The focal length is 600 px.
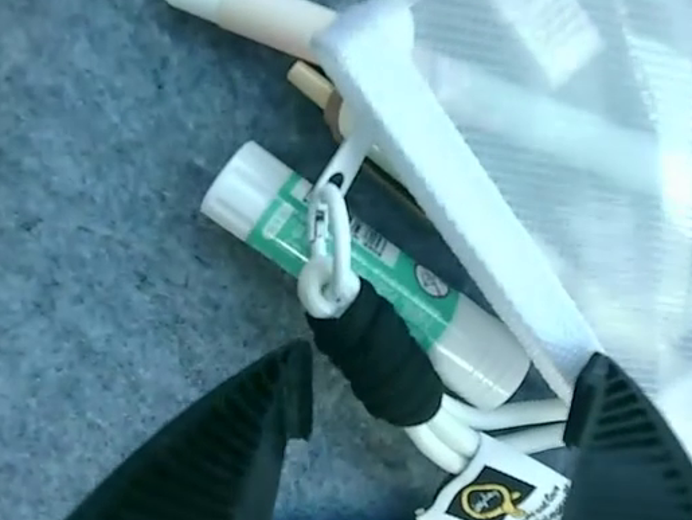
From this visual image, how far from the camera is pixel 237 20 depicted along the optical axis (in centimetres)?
13.4

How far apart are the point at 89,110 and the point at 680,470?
0.137 metres

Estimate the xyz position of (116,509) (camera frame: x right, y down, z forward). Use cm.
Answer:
(-3.0, 3.3, 8.1)

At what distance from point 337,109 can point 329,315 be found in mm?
46

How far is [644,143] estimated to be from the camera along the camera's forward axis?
0.450 feet

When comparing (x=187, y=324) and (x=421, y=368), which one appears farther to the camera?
(x=187, y=324)

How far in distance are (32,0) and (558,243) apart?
0.433 ft

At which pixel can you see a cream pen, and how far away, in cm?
[245, 3], 13.1 cm

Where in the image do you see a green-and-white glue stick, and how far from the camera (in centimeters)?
(380, 282), 13.0 centimeters

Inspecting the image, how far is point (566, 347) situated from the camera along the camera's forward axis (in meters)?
0.129

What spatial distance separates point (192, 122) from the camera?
14.2 centimetres

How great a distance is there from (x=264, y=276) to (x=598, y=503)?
8.9 centimetres

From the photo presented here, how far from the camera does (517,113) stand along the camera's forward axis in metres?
0.134

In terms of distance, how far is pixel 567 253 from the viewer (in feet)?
0.457

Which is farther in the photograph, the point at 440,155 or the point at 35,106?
the point at 35,106

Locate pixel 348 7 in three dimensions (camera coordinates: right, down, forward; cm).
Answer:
(0.1, -5.8, 13.9)

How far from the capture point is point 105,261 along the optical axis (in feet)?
0.481

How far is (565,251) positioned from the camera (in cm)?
13.9
